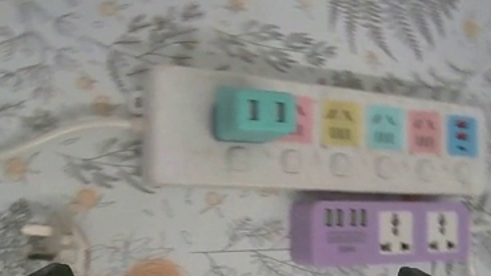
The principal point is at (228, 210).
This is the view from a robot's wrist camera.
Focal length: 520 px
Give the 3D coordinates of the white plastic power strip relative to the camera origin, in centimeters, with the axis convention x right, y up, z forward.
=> 8.4, 4.5, 39.2
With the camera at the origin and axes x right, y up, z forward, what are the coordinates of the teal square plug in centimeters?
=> 1.5, 5.7, 31.2
